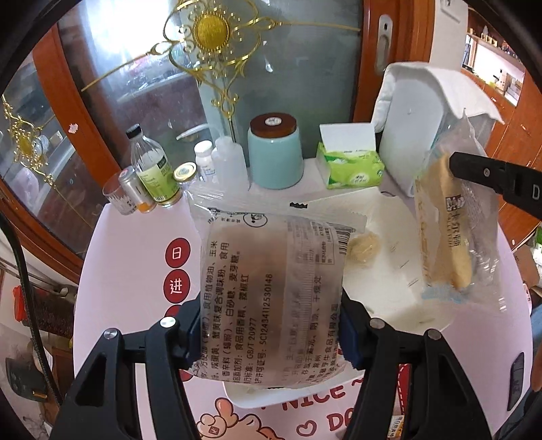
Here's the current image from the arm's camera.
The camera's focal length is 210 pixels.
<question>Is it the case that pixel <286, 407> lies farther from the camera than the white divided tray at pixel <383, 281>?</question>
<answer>No.</answer>
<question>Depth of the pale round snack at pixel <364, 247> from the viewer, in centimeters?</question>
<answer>Roughly 29.9cm from the viewpoint.</answer>
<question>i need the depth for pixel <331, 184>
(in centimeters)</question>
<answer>It's roughly 39.7cm from the lens.</answer>
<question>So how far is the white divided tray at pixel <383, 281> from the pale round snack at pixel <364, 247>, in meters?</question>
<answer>They're about 0.070m apart.</answer>
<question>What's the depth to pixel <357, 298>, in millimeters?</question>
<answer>290mm.</answer>
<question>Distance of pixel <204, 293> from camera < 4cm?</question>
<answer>No.</answer>
